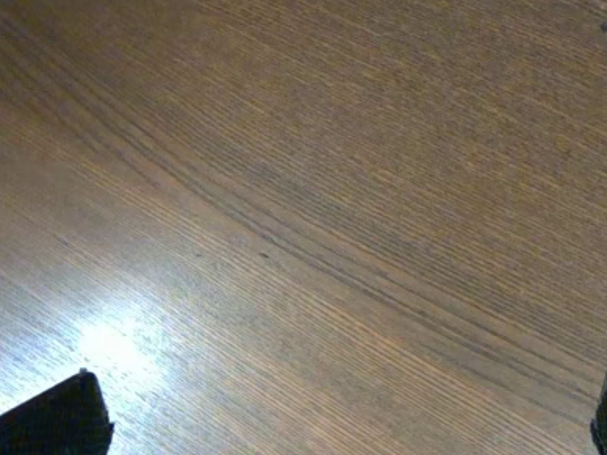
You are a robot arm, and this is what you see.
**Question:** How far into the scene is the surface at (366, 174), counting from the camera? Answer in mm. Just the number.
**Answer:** 251

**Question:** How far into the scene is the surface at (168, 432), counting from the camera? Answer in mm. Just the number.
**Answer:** 303

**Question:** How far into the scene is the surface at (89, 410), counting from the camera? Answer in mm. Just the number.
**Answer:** 95

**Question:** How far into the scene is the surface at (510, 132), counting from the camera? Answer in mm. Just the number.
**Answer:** 225

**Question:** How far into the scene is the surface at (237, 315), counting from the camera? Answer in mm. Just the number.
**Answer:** 282

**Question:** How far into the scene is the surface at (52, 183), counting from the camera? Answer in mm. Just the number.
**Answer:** 325

